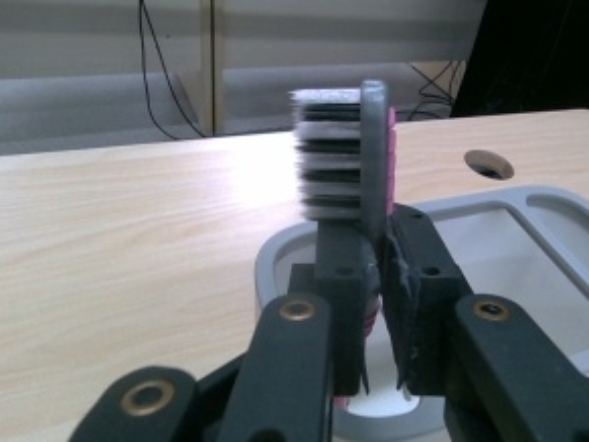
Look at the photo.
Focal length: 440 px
real distance point (31, 317) to point (243, 323): 112 millimetres
lens-to-toothbrush distance: 93 millimetres
point-to-point distance point (371, 159)–point (37, 35): 1375 millimetres
